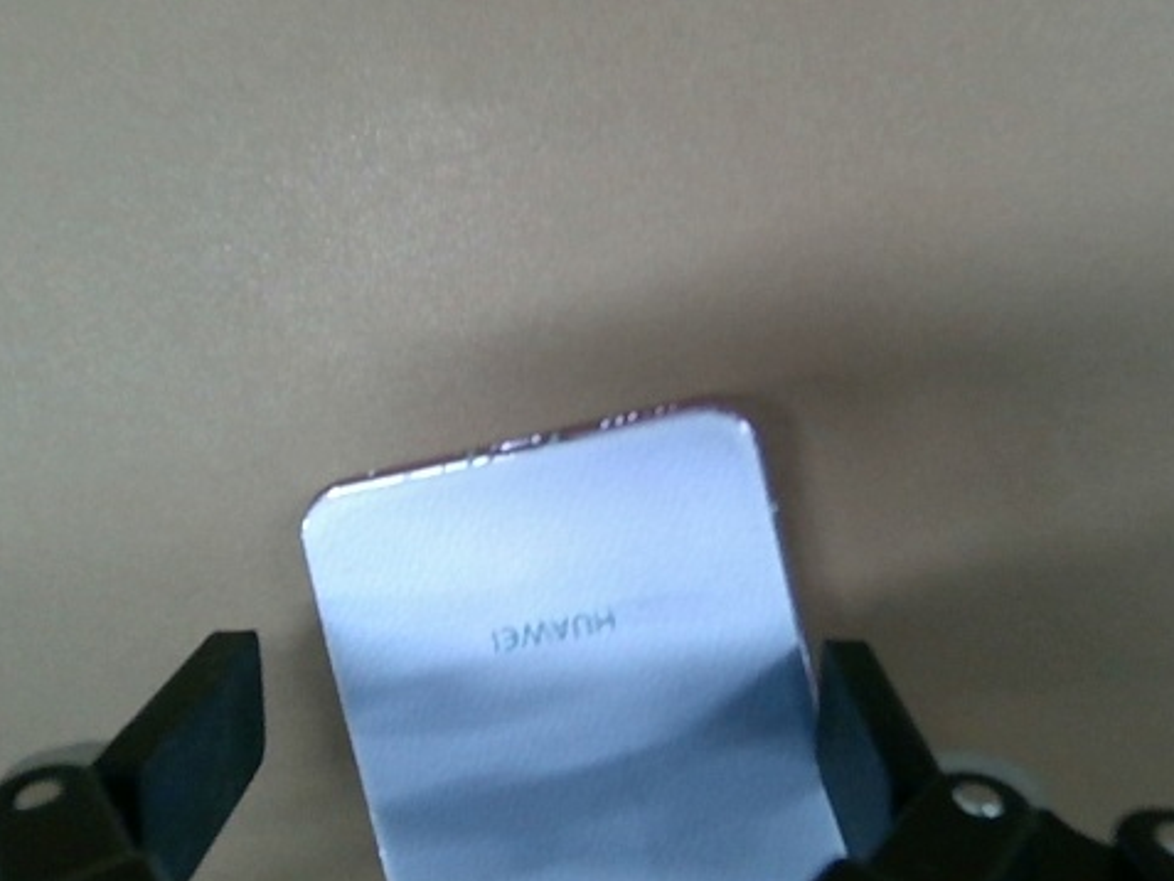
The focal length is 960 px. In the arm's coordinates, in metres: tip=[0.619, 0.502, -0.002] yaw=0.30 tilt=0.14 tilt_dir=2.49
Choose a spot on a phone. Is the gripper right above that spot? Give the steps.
Phone: pixel (572, 670)
Going straight down, the gripper lands at: (551, 663)
Error right in the image ≈ 0.005 m
Error up in the image ≈ 0.003 m
Image right, in the arm's axes = (cos(yaw), sin(yaw)) = (cos(0.30), sin(0.30)) = (0.955, 0.296)
Image up, in the arm's axes = (-sin(yaw), cos(yaw)) = (-0.296, 0.955)
Move = error right × image right + error up × image up = 0.005 × (0.955, 0.296) + 0.003 × (-0.296, 0.955) = (0.004, 0.004) m
Goal = tip + move = (0.619, 0.502) + (0.004, 0.004) = (0.623, 0.506) m
Length of the move = √(0.004² + 0.004²) = 0.006 m
Lined up (within 0.02 m)? 0.006 < 0.02, so yes
